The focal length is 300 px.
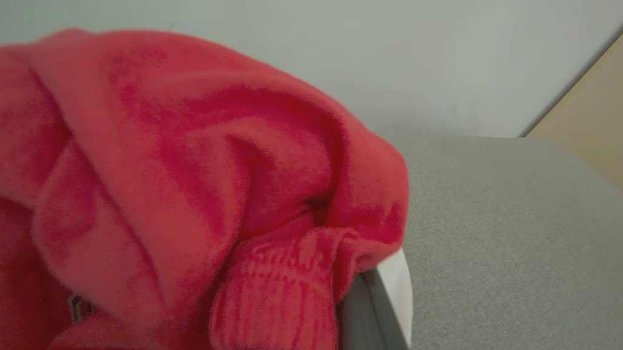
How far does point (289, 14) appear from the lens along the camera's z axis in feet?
1.430

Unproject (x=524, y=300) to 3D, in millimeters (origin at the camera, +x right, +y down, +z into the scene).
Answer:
(173, 102, 221)

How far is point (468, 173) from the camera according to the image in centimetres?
34.8

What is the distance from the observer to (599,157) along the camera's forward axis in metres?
0.717

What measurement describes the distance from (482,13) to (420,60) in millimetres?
133

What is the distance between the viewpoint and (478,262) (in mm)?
240

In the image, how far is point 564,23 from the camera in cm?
57.9

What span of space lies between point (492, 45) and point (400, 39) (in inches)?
8.63

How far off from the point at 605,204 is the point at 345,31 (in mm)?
477

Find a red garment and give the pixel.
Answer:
(189, 184)

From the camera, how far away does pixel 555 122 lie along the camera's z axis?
2.564 ft

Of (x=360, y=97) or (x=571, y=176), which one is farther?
(x=360, y=97)

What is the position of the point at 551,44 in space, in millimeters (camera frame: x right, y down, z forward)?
(538, -295, 615)

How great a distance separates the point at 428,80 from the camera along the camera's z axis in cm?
59.8

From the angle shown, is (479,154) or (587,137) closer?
(479,154)

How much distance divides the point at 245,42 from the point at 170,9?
4.02 inches

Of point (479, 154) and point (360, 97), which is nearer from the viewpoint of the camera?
point (479, 154)

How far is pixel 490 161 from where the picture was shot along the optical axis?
387 millimetres
